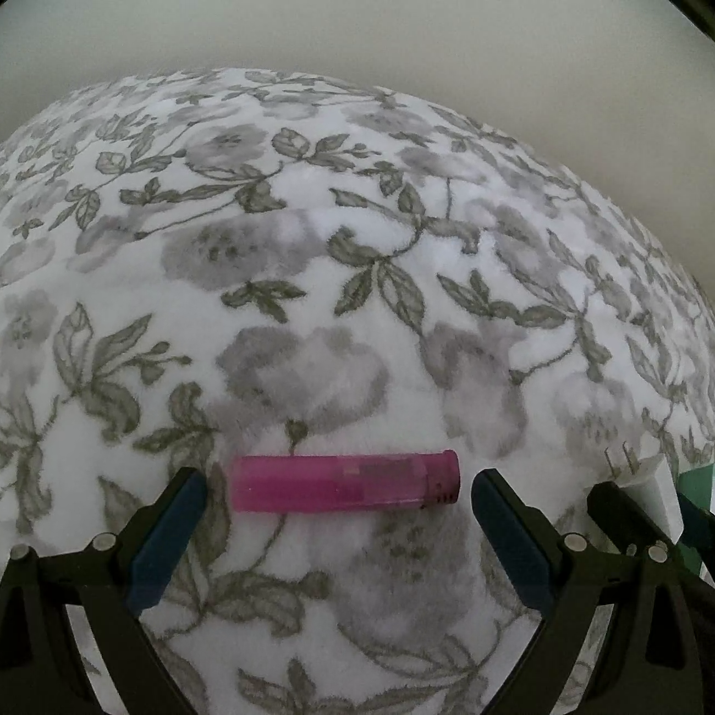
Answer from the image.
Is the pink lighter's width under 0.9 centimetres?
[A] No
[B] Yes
[A]
